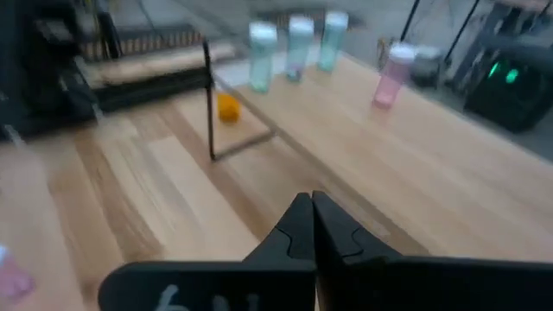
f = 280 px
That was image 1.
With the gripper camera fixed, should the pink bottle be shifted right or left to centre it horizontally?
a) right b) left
b) left
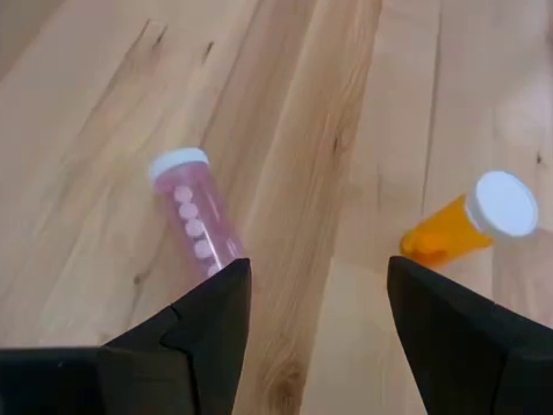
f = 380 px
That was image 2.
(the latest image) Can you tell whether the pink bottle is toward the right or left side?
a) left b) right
a) left
